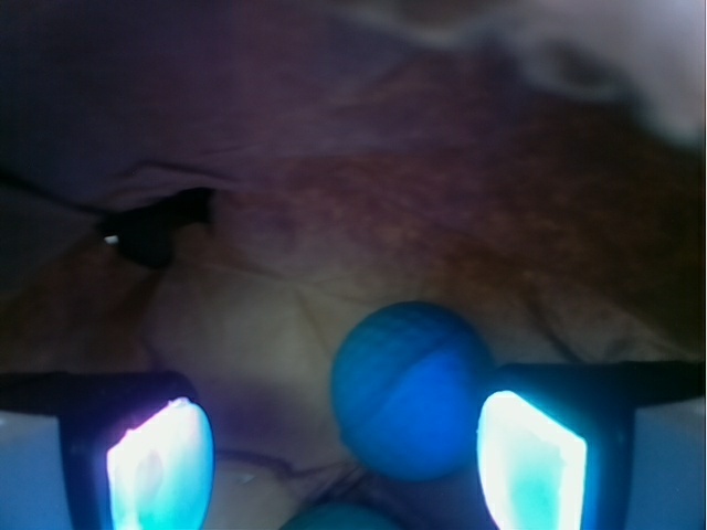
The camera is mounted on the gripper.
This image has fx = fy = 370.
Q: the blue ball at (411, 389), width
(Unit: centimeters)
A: 3.3
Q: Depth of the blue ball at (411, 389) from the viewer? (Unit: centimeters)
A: 7.4
